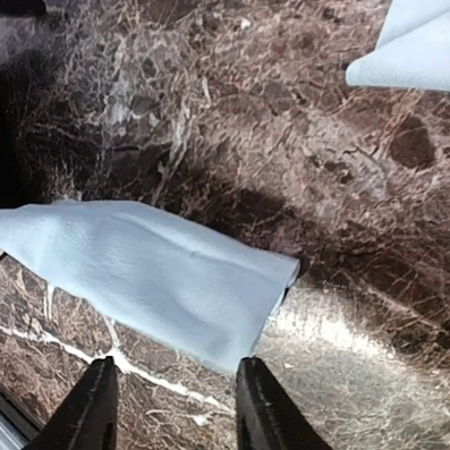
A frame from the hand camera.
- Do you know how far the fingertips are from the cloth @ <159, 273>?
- Looks like 3.8 cm.
